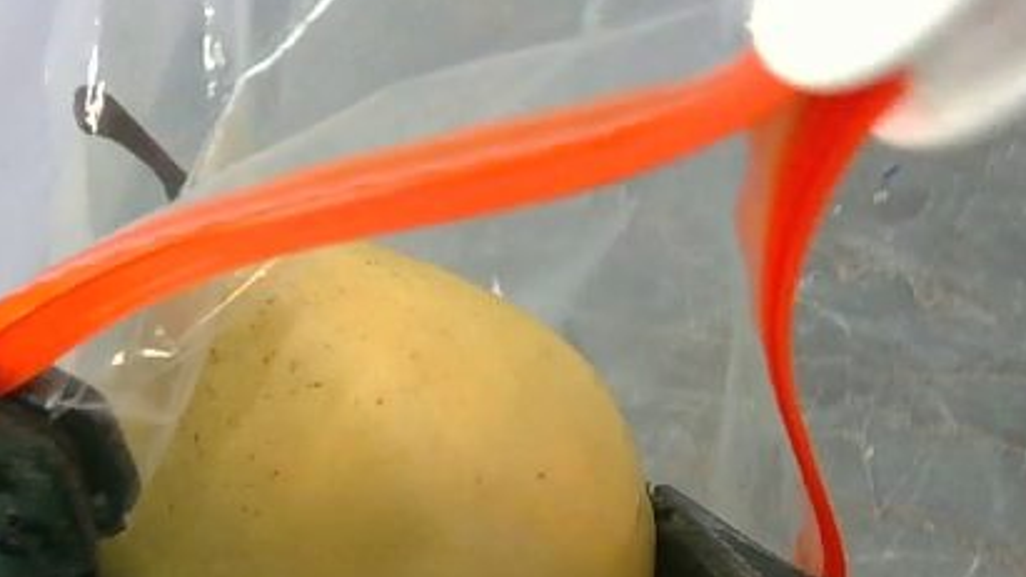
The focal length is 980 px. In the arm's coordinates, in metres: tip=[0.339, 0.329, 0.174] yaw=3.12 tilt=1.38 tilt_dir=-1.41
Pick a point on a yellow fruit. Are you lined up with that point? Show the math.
Yellow fruit: at (385, 548)
Spot straight below the gripper: (382, 497)
Offset right in the picture ≈ 0.029 m
Offset up in the picture ≈ -0.018 m
Picture right, in the arm's axes = (cos(yaw), sin(yaw)) = (cos(3.12), sin(3.12)) = (-1.000, 0.022)
Picture up, in the arm's axes = (-sin(yaw), cos(yaw)) = (-0.022, -1.000)
Move = offset right × picture right + offset up × picture up = 0.029 × (-1.000, 0.022) + (-0.018) × (-0.022, -1.000) = (-0.029, 0.019) m
New position = tip + move = (0.339, 0.329) + (-0.029, 0.019) = (0.310, 0.348) m
Length of the move = √((-0.029)² + 0.019²) = 0.035 m
Lined up (within 0.02 m)? 0.035 ≥ 0.02, so no
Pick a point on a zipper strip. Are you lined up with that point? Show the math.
Zipper strip: at (420, 173)
Spot straight below the gripper: (382, 497)
Offset right in the picture ≈ 0.060 m
Offset up in the picture ≈ -0.003 m
Picture right, in the arm's axes = (cos(yaw), sin(yaw)) = (cos(3.12), sin(3.12)) = (-1.000, 0.022)
Picture up, in the arm's axes = (-sin(yaw), cos(yaw)) = (-0.022, -1.000)
Move = offset right × picture right + offset up × picture up = 0.060 × (-1.000, 0.022) + (-0.003) × (-0.022, -1.000) = (-0.060, 0.004) m
New position = tip + move = (0.339, 0.329) + (-0.060, 0.004) = (0.279, 0.333) m
Length of the move = √((-0.060)² + 0.004²) = 0.060 m
Lined up (within 0.02 m)? 0.060 ≥ 0.02, so no
